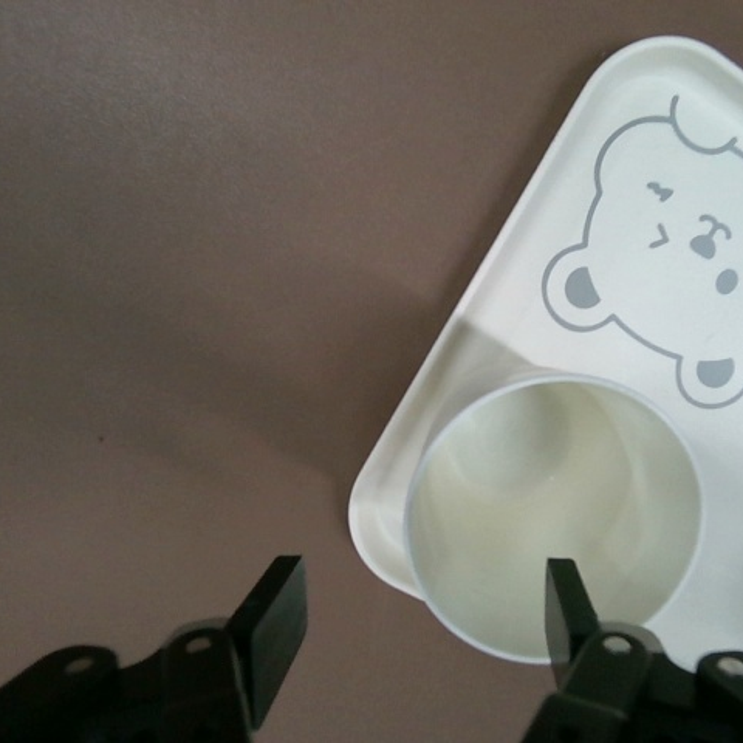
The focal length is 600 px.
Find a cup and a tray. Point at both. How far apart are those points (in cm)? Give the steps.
Cup: at (558, 465), depth ≈ 23.1 cm
Tray: at (698, 251), depth ≈ 22.3 cm
Difference across the image ≈ 9.6 cm
Depth difference = 23.1 − 22.3 = 0.8 cm
Distance = √(difference across the image² + depth difference²) = √(9.6² + 0.8²) = 9.6 cm
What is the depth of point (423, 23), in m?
0.204
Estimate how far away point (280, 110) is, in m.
0.206
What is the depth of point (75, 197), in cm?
20.6
